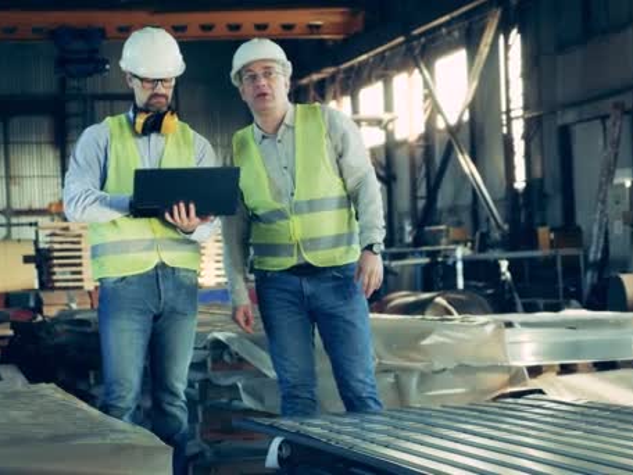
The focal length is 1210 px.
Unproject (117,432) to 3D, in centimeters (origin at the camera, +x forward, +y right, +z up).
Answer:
(237, -39, -38)

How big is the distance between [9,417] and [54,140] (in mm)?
26081

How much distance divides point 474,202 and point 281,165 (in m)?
15.4

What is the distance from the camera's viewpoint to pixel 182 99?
28.2 meters

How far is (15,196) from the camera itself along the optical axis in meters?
28.1

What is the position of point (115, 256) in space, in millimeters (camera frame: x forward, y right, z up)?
(4227, -697, -65)

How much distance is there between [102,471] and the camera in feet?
6.83

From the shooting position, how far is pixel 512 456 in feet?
7.66

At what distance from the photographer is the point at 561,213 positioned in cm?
1713

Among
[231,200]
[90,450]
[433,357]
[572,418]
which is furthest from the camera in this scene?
[433,357]

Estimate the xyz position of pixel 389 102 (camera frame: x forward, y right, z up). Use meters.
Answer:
(23.24, 1.40, 2.60)

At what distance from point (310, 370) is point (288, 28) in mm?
16076

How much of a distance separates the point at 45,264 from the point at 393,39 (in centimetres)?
1077

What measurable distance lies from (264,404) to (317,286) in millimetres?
875

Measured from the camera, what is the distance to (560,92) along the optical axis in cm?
1718

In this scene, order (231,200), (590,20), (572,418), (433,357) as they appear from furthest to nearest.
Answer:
(590,20)
(433,357)
(231,200)
(572,418)

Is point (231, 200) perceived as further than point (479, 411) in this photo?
Yes

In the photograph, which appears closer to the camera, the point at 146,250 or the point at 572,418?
the point at 572,418

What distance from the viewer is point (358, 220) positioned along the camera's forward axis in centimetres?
436

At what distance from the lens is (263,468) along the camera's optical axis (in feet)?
16.2

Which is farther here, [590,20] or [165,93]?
[590,20]

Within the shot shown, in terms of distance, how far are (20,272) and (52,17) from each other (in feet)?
28.1

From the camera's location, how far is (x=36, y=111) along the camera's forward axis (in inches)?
1098
